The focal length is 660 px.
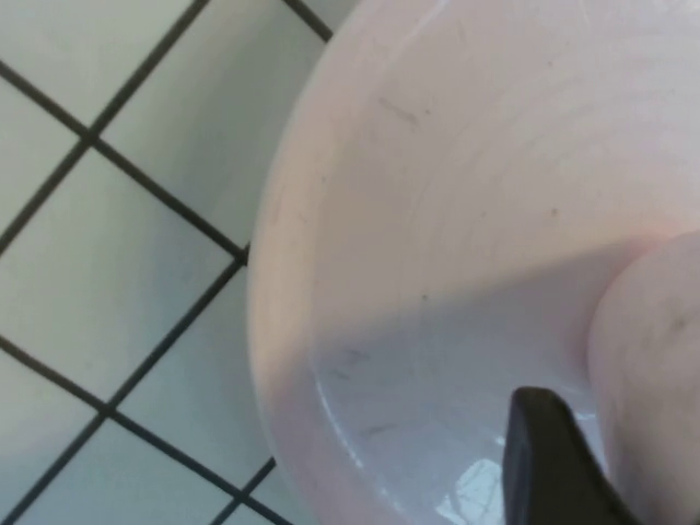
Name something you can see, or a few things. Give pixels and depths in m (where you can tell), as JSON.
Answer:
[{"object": "cup wall", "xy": [652, 361]}, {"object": "plate floor", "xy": [438, 219], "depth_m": 0.152}]

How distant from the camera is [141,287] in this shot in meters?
0.156

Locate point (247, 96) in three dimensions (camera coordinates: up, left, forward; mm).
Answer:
(39, 23, 149)

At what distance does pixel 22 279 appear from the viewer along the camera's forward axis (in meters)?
0.151

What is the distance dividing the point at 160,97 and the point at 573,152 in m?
0.092

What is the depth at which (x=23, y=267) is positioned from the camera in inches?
5.91

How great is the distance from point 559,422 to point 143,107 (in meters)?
0.107

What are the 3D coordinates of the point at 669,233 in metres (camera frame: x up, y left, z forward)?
(0.008, -0.075, 0.158)

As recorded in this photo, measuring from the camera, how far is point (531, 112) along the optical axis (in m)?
0.146

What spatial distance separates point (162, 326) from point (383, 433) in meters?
0.060

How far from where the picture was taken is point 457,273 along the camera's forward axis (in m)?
0.156

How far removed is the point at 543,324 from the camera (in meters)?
0.161

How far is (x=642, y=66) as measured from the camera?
146 millimetres

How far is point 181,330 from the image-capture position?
160mm

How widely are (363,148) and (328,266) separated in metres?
0.028
